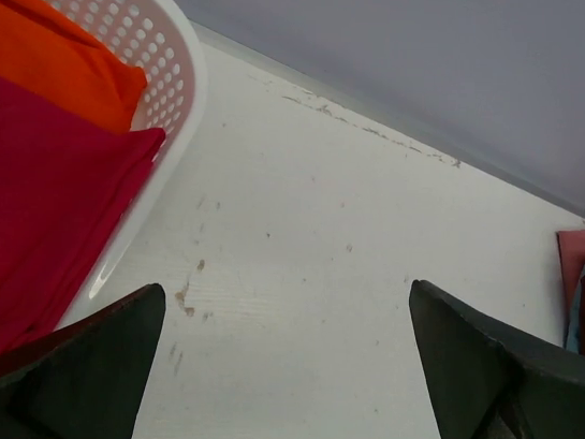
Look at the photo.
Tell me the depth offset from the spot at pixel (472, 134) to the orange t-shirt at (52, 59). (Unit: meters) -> around -0.28 m
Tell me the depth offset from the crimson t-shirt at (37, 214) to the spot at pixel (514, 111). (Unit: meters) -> around 0.23 m
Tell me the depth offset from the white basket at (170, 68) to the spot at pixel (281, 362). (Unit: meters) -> around 0.08 m
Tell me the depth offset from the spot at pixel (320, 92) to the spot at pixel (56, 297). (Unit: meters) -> around -0.23 m
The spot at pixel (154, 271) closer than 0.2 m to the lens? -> no
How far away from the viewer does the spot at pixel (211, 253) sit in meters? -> around 0.36 m
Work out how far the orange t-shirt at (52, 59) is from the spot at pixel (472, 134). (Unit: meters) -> around 0.49 m
